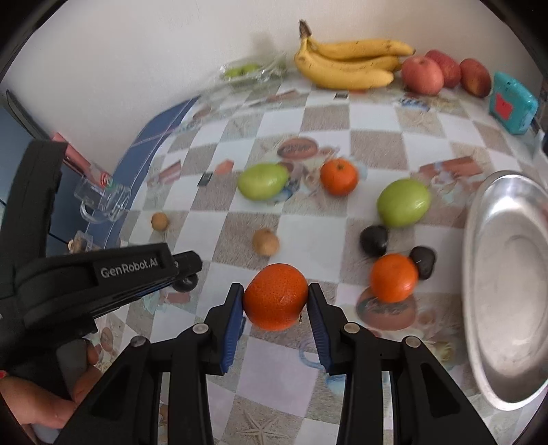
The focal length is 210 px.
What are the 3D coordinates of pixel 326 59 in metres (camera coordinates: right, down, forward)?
(0.095, -0.311, 0.267)

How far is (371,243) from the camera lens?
0.154 metres

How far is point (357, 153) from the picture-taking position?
21.1cm

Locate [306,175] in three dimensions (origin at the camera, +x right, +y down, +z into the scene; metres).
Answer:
(0.037, -0.067, 0.224)

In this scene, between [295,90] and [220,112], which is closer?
[295,90]

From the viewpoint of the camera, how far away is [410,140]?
191 millimetres

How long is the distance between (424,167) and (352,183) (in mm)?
94

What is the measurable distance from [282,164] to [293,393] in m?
0.241

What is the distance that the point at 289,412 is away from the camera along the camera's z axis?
0.130m

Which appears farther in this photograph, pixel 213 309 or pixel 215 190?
pixel 215 190

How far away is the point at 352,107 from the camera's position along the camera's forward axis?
9.50 inches

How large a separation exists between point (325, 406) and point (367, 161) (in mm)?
241

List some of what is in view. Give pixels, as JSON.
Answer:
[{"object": "steel plate", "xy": [507, 284]}]

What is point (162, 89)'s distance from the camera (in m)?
0.468

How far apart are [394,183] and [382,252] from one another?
5.9 cm

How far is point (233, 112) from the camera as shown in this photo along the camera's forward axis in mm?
336

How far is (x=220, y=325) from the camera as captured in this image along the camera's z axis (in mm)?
82
